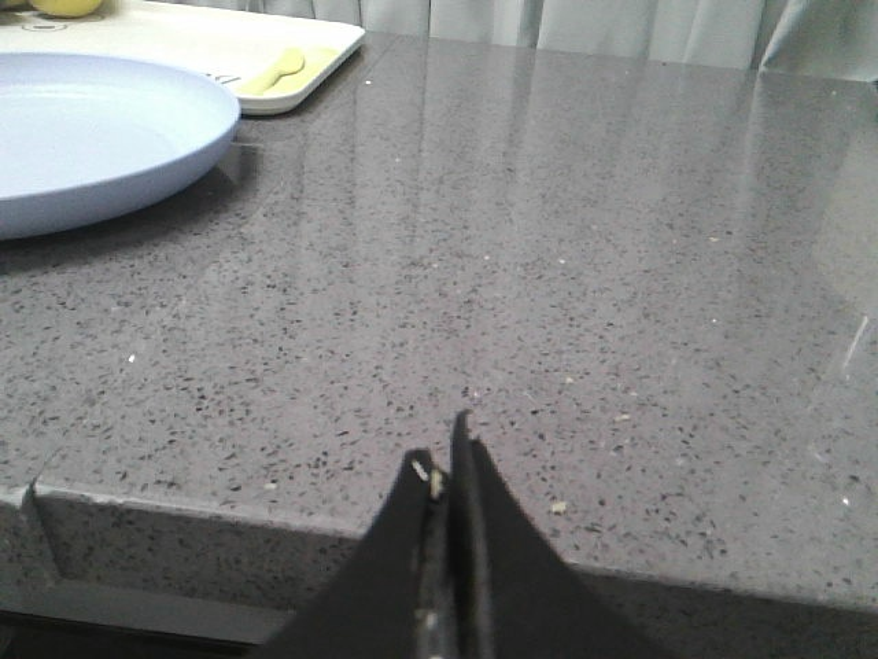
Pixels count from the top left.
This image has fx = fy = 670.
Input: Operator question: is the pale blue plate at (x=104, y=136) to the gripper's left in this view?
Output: yep
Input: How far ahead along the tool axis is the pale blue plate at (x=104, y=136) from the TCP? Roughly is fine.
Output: roughly 29 centimeters
